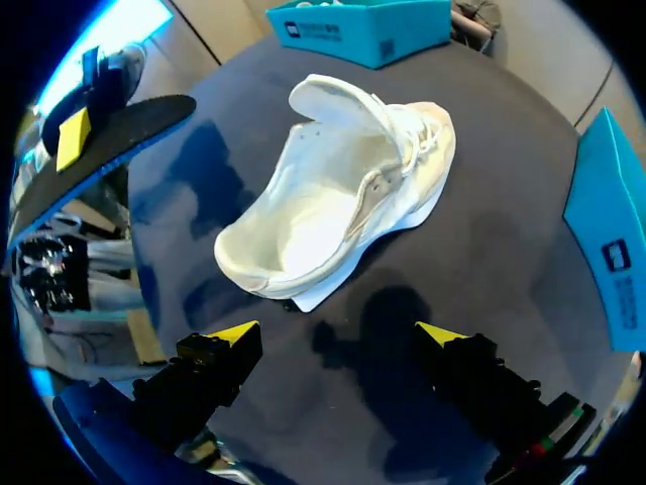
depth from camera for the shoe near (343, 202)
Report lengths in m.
Approximately 0.205 meters.

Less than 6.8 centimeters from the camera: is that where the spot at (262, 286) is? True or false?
False.

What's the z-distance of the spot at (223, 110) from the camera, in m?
Approximately 0.354 meters.

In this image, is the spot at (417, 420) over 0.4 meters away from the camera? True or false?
False.

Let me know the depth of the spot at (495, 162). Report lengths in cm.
Approximately 21.7 centimeters.

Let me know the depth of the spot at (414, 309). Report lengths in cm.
Approximately 20.6 centimeters.

